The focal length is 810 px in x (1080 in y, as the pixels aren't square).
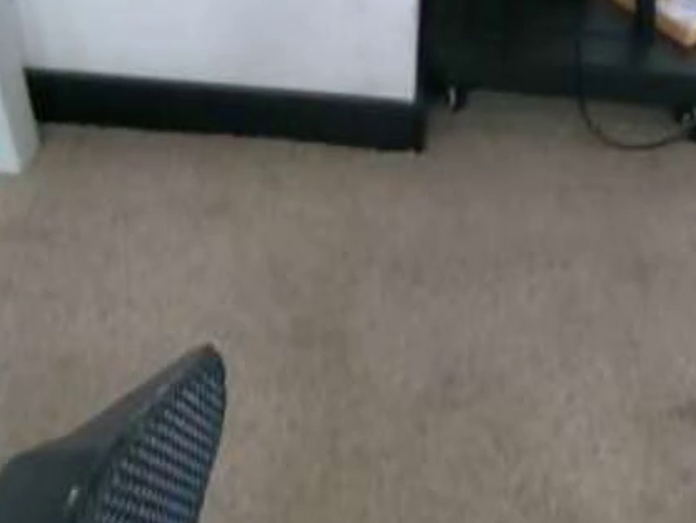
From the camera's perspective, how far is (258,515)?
2.002 ft

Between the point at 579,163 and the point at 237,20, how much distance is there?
407 mm

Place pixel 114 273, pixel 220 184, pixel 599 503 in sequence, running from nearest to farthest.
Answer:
1. pixel 599 503
2. pixel 114 273
3. pixel 220 184

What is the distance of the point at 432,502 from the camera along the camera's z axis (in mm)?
612

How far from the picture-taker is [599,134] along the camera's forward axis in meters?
0.97

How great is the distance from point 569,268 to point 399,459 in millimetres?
267

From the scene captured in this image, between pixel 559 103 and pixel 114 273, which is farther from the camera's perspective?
pixel 559 103

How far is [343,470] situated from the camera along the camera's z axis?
0.64 metres

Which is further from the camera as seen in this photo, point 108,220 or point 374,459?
point 108,220

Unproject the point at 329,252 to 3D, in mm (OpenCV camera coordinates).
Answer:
(-12, -5, 819)

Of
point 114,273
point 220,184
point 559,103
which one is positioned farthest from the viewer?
point 559,103

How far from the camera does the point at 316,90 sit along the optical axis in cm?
92.6

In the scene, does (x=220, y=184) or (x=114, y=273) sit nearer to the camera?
(x=114, y=273)

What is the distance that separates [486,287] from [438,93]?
301 millimetres

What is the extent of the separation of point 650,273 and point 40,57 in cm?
68.3

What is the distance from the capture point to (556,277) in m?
0.79

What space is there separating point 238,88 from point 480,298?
342 millimetres

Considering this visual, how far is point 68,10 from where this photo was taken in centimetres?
91.7

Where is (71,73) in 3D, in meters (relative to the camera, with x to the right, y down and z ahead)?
(-0.294, -0.153, 0.944)

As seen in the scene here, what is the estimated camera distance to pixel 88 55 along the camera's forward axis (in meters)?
0.94

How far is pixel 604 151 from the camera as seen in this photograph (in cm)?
94.6

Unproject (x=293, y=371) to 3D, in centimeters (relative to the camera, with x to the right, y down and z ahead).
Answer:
(-4.1, 7.2, 70.9)

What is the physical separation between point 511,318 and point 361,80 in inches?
11.38
